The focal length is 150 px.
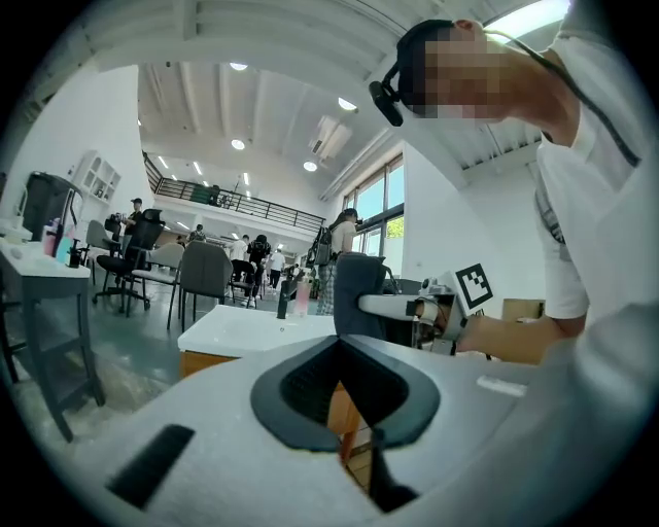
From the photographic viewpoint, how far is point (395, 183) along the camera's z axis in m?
3.975

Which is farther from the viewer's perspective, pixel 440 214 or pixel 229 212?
pixel 229 212

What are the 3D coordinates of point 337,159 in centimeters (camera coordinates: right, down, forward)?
(15.1, -392.6, 534.6)

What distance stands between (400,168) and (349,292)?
4.954 metres

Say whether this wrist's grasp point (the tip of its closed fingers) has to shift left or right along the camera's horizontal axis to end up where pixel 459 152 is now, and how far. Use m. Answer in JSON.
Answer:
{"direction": "right", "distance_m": 1.789}

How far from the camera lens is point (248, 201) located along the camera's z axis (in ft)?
19.197

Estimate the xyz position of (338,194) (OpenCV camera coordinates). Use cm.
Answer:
(22.0, -296.1, 654.0)

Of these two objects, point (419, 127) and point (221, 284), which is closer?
point (221, 284)

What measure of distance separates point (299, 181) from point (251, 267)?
229.94 inches

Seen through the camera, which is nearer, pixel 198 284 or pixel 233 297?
pixel 198 284

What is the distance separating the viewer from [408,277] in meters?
2.744

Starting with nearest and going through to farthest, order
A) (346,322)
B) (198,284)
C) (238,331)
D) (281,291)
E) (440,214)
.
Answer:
1. (346,322)
2. (238,331)
3. (281,291)
4. (198,284)
5. (440,214)

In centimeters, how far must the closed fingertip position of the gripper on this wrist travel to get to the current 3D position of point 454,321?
14.5

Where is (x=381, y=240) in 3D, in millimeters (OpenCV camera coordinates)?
(1311, -559, 4097)

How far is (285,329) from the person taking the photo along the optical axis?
545 millimetres

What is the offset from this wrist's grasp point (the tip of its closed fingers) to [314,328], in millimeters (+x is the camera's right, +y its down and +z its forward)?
(-86, 230, 501)

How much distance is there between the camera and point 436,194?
7.882 feet

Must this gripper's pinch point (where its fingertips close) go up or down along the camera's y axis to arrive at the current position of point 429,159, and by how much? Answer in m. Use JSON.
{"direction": "up", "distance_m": 1.388}

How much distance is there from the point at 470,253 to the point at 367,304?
2.470m

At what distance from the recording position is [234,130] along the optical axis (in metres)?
4.586

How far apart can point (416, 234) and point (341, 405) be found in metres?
2.960

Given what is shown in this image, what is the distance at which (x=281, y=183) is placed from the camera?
252.06 inches

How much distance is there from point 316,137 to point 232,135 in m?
3.964

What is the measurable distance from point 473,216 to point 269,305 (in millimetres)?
4005

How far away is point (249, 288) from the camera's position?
233.9cm

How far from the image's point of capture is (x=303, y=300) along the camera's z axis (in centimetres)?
72.4

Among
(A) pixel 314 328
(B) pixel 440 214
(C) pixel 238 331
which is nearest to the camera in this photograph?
(C) pixel 238 331
